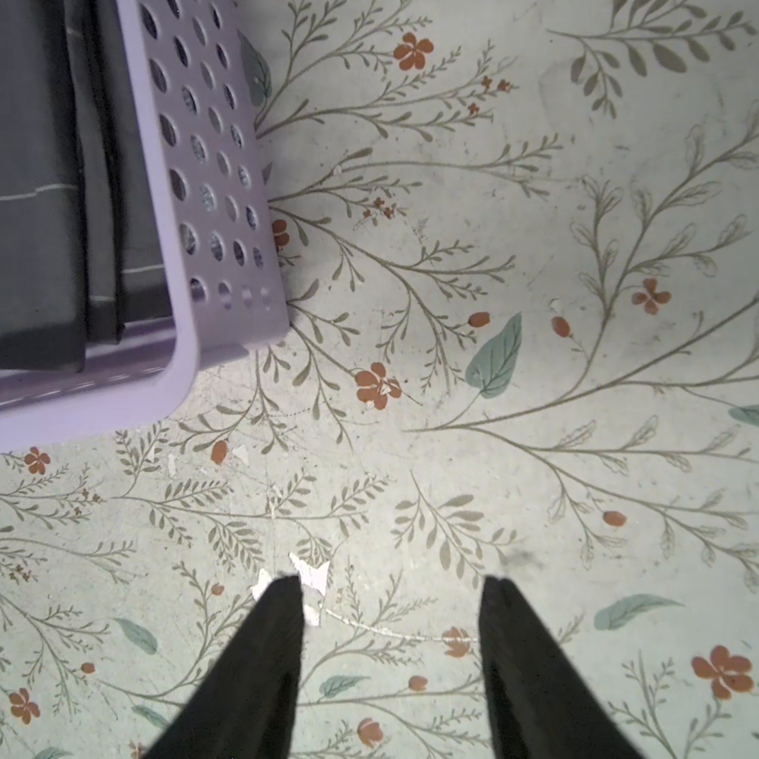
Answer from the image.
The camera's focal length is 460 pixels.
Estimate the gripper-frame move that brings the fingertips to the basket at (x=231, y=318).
Left: 5.2 centimetres, then up: 3.1 centimetres, then forward: 6.5 centimetres
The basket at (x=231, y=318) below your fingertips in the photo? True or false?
False
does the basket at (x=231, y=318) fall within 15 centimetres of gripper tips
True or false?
True
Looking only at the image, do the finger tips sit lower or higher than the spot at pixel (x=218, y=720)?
Higher
